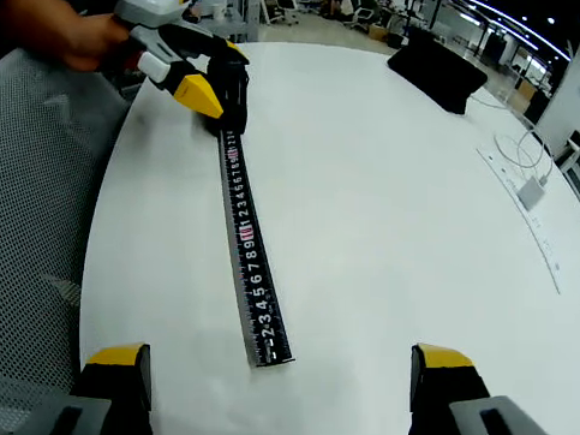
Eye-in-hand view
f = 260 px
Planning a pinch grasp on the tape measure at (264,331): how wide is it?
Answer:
2.7 cm
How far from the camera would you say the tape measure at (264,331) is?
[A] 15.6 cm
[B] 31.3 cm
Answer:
A
